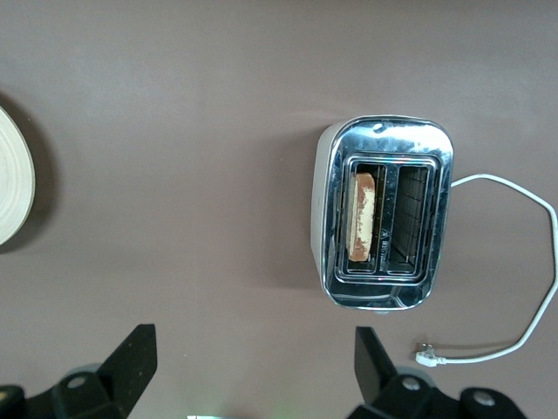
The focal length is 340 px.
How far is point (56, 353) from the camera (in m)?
0.656
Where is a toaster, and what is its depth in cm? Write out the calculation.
Location: (402, 154)
Edges: (369, 309), (388, 115)
Span in pixels = √((388 − 369)² + (309 − 115)²) = 195 px
Actual span ≈ 24.5 cm
Depth = focal length × actual span / span in pixels = 340 × 24.5 / 195 = 42.7 cm
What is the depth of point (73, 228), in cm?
60.3
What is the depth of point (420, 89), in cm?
55.6
